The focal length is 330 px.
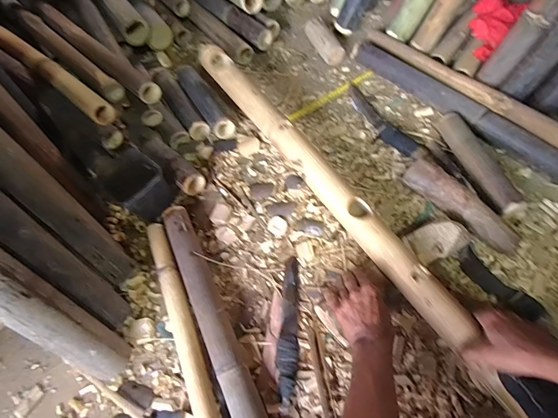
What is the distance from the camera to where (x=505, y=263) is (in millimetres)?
660

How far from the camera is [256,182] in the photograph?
2.616 ft

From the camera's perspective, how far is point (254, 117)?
753 millimetres

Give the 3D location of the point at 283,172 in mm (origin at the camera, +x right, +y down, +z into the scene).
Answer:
(12, -88, 798)

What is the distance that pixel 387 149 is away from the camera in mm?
805

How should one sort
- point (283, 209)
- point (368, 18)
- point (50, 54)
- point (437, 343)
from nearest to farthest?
point (437, 343)
point (283, 209)
point (50, 54)
point (368, 18)

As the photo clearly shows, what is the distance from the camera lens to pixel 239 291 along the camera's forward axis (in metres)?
0.680

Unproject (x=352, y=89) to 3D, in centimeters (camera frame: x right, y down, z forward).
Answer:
(19.9, -32.6, 89.6)

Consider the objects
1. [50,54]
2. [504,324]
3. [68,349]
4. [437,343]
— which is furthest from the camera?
[50,54]

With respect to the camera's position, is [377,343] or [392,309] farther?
[392,309]

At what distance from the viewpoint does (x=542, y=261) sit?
2.163 feet

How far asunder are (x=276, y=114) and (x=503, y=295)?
1.906 ft

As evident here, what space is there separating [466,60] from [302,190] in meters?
0.551

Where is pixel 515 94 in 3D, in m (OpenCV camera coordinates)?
(0.543, -0.263, 0.757)

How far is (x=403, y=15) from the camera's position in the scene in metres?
0.891

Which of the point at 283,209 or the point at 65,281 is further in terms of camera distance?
the point at 283,209

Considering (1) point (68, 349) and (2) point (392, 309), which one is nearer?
(1) point (68, 349)

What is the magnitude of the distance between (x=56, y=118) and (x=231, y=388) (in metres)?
0.708

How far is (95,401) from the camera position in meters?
0.609

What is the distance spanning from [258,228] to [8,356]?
558 mm

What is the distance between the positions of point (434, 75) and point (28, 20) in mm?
1074

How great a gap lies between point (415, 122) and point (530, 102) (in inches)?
10.56

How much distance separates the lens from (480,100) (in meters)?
0.775
